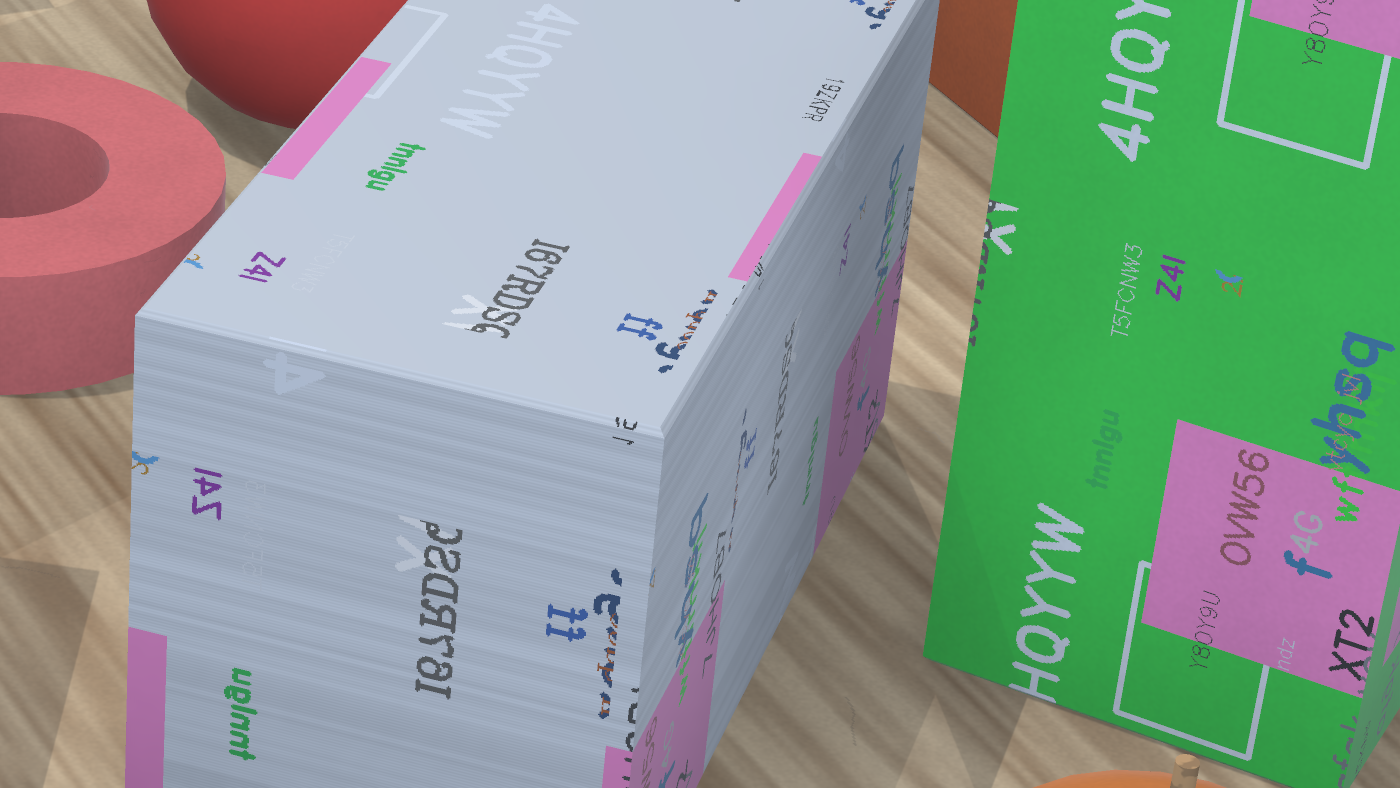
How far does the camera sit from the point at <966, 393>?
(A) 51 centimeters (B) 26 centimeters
A

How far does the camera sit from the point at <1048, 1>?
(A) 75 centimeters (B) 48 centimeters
B

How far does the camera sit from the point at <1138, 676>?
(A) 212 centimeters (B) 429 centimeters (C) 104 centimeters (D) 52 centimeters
D

